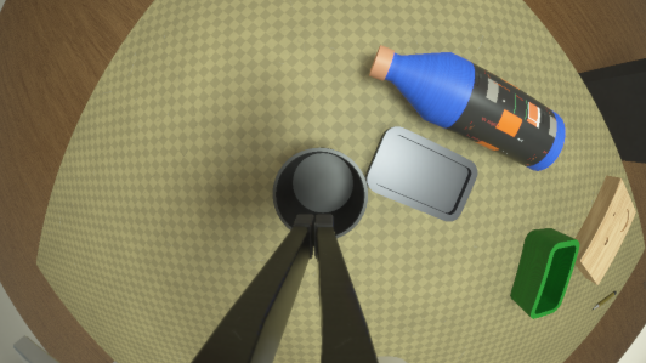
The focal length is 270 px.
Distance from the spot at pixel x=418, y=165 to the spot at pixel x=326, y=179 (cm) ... 9
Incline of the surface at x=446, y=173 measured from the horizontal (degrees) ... 0
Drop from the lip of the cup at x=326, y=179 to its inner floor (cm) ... 6
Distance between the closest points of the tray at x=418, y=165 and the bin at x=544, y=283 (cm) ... 12
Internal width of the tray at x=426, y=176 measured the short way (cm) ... 5
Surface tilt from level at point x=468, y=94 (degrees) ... 10
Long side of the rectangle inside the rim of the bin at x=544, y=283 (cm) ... 9
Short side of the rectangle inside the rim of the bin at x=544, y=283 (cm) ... 5
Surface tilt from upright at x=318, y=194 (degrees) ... 90
